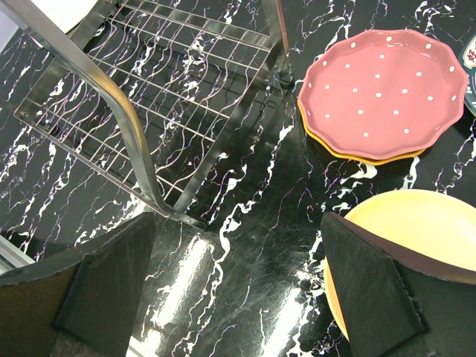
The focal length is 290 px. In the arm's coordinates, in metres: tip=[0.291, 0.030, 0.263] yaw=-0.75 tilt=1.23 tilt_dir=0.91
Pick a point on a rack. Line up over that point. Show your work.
Rack: at (177, 74)
Spot straight below the gripper: (285, 260)
Gap right in the image ~ -0.175 m
Gap up in the image ~ 0.327 m
Image right, in the arm's axes = (cos(yaw), sin(yaw)) = (cos(-0.75), sin(-0.75)) = (0.732, -0.682)
Image up, in the arm's axes = (-sin(yaw), cos(yaw)) = (0.682, 0.732)
Move = gap right * image right + gap up * image up = -0.175 * (0.732, -0.682) + 0.327 * (0.682, 0.732) = (0.095, 0.359) m
Goal = tip + move = (0.291, 0.030) + (0.095, 0.359) = (0.386, 0.389) m
Distance to move = sqrt(0.095**2 + 0.359**2) = 0.371 m
Lined up to begin with (within 0.02 m)? 0.371 >= 0.02, so no
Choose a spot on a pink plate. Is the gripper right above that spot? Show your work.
Pink plate: at (382, 94)
Spot straight below the gripper: (285, 260)
Gap right in the image ~ 0.144 m
Gap up in the image ~ 0.205 m
Image right, in the arm's axes = (cos(yaw), sin(yaw)) = (cos(-0.75), sin(-0.75)) = (0.732, -0.682)
Image up, in the arm's axes = (-sin(yaw), cos(yaw)) = (0.682, 0.732)
Move = gap right * image right + gap up * image up = 0.144 * (0.732, -0.682) + 0.205 * (0.682, 0.732) = (0.245, 0.052) m
Goal = tip + move = (0.291, 0.030) + (0.245, 0.052) = (0.536, 0.082) m
Distance to move = sqrt(0.245**2 + 0.052**2) = 0.250 m
Lined up (within 0.02 m)? 0.250 >= 0.02, so no
